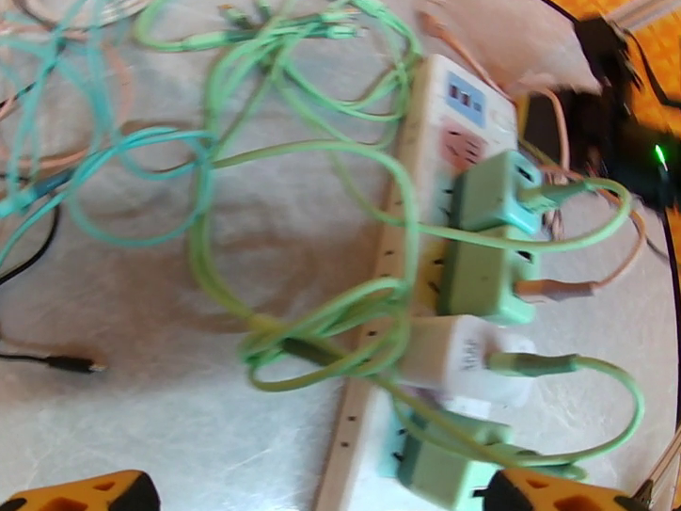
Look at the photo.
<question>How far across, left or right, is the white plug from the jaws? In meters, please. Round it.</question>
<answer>right: 0.04</answer>
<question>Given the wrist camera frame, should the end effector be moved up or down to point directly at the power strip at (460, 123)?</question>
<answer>up</answer>
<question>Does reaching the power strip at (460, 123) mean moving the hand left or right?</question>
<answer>right</answer>
